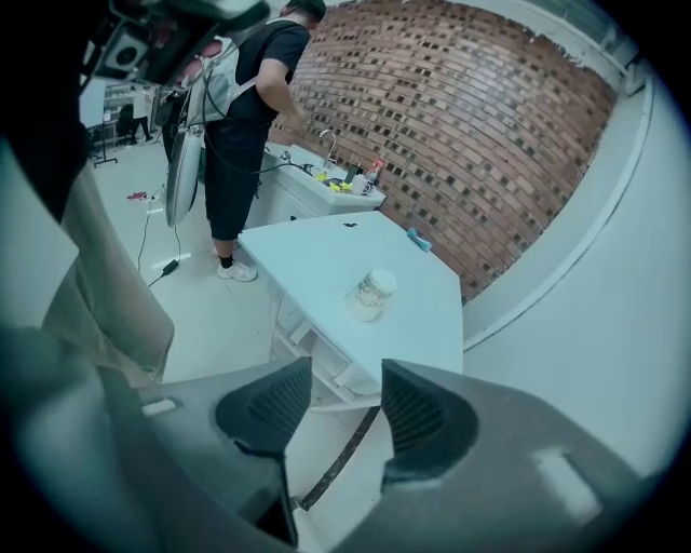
- Camera distance of the surface at (222, 332)? I need it in inches. Number only.
= 29.7
- Of the surface at (370, 262) and the surface at (455, 235), which has the smaller depth?
= surface at (370, 262)
- In this image, is the surface at (257, 167) over 61 inches away from the camera? Write 1 for yes and 0 for no.
= 0
